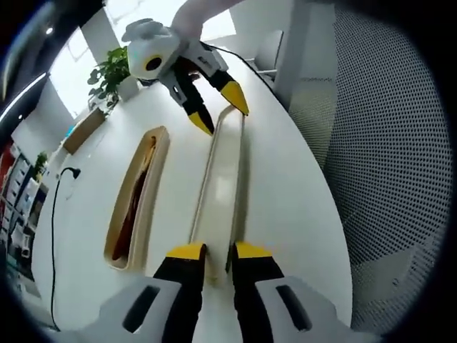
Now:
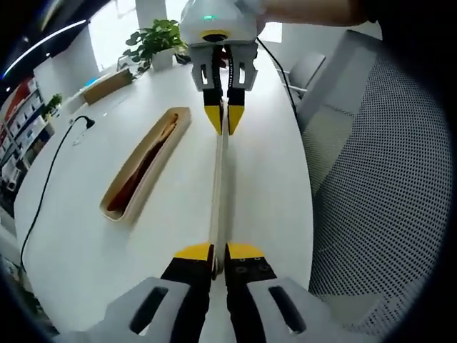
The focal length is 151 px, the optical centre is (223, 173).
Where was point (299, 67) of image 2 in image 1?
[262, 50]
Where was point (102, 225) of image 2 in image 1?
[113, 277]
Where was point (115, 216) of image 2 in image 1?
[122, 264]
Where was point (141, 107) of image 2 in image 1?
[119, 141]
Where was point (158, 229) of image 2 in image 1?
hidden
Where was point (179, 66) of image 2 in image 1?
[146, 89]
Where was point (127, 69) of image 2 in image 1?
[97, 108]
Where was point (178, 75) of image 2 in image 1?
[147, 97]
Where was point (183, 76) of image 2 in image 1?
[151, 97]
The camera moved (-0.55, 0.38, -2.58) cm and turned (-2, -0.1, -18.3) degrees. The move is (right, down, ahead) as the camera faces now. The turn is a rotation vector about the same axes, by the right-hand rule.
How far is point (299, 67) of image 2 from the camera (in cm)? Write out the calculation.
In image 1: (262, 50)
Lens distortion: too large to triangulate
Estimated depth ≈ 101.5 cm
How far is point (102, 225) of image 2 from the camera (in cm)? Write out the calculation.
In image 1: (113, 277)
Lens distortion: too large to triangulate
Estimated depth ≈ 15.2 cm
